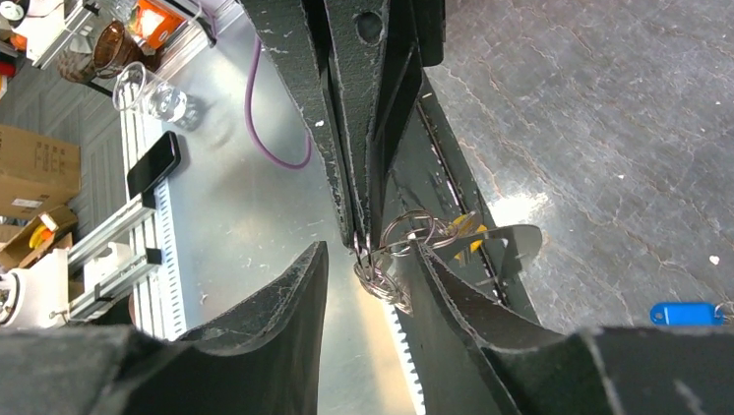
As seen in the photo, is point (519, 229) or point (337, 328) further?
point (337, 328)

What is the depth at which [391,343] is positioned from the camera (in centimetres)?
47.4

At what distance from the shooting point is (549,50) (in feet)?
1.465

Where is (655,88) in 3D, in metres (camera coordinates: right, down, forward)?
(0.269, -0.111, 0.386)

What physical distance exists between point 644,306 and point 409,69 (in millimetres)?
326

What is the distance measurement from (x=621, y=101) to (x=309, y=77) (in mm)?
380

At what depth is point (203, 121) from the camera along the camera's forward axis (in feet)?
2.445

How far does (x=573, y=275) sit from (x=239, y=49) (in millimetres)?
634

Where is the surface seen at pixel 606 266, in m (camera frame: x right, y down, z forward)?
(0.218, 0.054, 0.380)

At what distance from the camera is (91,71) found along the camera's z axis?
1.436 meters

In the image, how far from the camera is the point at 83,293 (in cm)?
84.1

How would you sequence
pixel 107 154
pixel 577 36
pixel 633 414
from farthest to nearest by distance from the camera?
pixel 107 154
pixel 577 36
pixel 633 414

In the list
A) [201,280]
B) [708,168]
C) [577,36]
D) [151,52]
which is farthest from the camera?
[151,52]

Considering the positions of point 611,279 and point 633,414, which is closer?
point 633,414

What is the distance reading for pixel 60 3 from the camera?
1127mm

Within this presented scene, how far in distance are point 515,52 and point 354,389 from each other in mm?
422

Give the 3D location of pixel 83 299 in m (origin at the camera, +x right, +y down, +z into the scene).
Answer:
(-0.526, 0.170, 0.789)

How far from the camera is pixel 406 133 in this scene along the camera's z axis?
52.1cm

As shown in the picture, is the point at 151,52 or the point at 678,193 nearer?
the point at 678,193

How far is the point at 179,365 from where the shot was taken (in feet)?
0.134

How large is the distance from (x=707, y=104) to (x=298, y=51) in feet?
1.310

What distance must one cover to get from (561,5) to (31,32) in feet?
4.488

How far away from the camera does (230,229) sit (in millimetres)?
650
